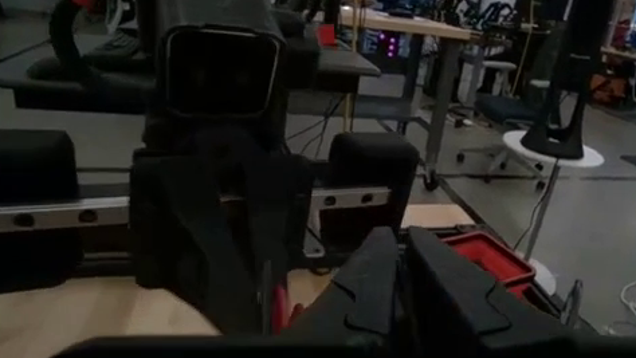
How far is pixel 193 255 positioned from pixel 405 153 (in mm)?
113

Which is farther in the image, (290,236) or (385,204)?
(385,204)

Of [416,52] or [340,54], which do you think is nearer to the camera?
[340,54]

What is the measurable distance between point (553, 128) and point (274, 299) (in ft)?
6.071

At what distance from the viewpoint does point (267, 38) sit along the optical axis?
186 mm

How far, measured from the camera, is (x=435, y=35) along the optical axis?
2339 mm

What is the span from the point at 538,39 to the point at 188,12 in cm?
371.0

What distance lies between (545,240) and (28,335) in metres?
2.373

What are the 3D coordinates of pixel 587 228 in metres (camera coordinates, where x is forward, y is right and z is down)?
(2.435, 1.594, 0.297)

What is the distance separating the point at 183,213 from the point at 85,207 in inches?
1.70

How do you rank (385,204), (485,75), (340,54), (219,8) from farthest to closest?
(485,75) > (340,54) > (385,204) > (219,8)

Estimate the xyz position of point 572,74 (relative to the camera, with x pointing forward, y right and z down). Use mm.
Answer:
(1562, 969, -398)

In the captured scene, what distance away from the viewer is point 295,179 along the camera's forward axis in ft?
0.623

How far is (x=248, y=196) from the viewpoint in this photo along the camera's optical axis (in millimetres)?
181

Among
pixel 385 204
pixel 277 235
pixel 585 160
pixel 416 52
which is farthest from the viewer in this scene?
pixel 416 52

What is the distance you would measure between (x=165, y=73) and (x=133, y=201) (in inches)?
2.21

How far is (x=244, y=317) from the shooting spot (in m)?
0.143

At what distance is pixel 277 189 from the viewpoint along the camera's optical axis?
18.5 centimetres

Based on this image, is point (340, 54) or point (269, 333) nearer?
point (269, 333)

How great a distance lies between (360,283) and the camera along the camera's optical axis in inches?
2.89

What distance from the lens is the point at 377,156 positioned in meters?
0.217

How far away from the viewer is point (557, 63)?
1.594 metres

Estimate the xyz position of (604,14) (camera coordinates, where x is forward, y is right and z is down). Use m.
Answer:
(1.409, 0.998, -0.575)
